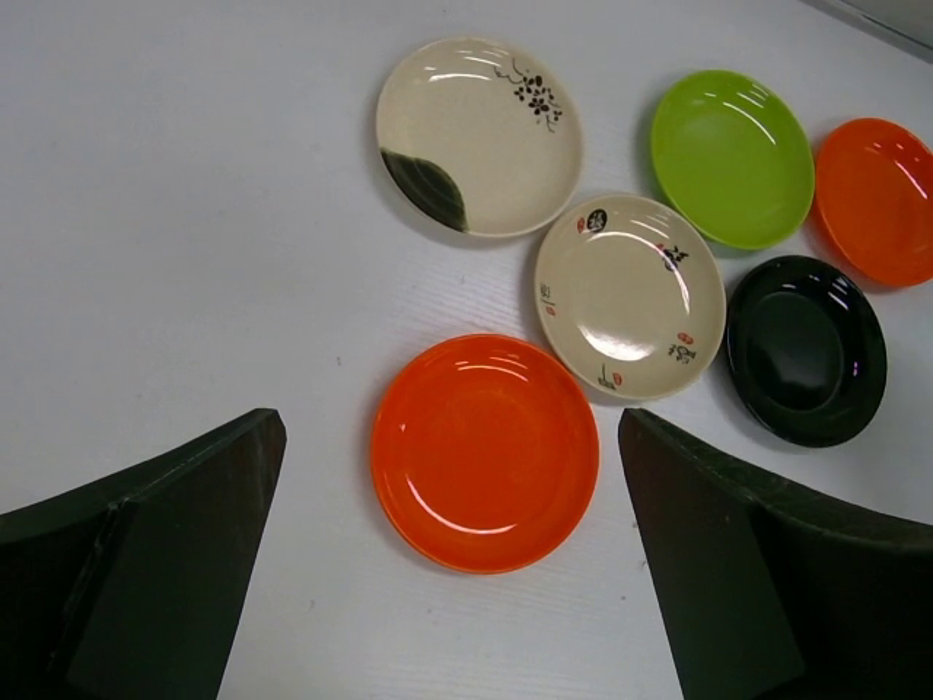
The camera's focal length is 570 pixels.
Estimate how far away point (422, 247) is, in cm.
38.8
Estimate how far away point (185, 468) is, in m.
0.102
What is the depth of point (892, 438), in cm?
45.7
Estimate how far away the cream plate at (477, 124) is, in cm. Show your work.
Real size ≈ 15.2 cm
Edges: (378, 103), (581, 171)
Size in pixels = √((581 - 378)² + (171 - 103)²) = 214 px
Distance = focal length × real size / size in pixels = 570 × 15.2 / 214 = 40.5 cm
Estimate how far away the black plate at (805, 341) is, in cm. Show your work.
Real size ≈ 14.7 cm
Edges: (787, 257), (824, 444)
Size in pixels = √((824 - 787)² + (444 - 257)²) = 191 px
Distance = focal length × real size / size in pixels = 570 × 14.7 / 191 = 43.9 cm
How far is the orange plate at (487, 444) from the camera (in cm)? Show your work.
Real size ≈ 14.9 cm
Edges: (484, 336), (484, 572)
Size in pixels = 572 - 336 = 236 px
Distance = focal length × real size / size in pixels = 570 × 14.9 / 236 = 36.0 cm
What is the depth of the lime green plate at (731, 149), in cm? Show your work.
Real size ≈ 14.9 cm
Edges: (668, 92), (799, 224)
Size in pixels = √((799 - 668)² + (224 - 92)²) = 186 px
Distance = focal length × real size / size in pixels = 570 × 14.9 / 186 = 45.7 cm
